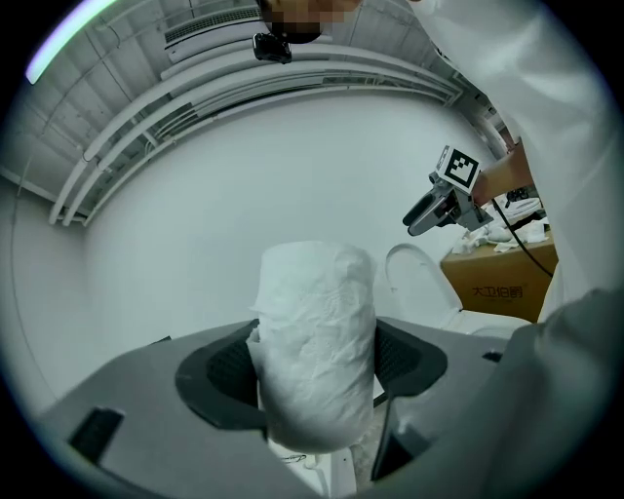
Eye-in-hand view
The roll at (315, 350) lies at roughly 6.1 cm from the camera.
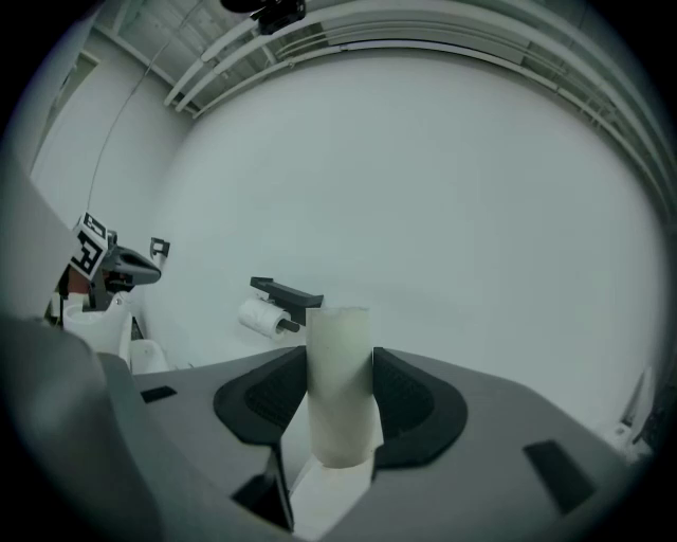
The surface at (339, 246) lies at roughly 41.5 cm from the camera.
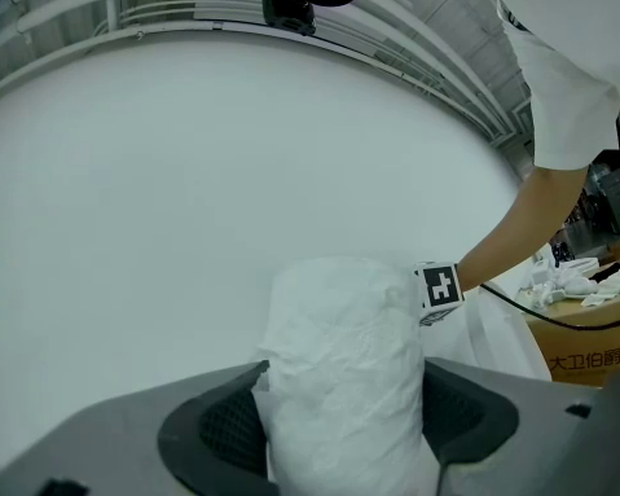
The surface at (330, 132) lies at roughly 67.2 cm from the camera.
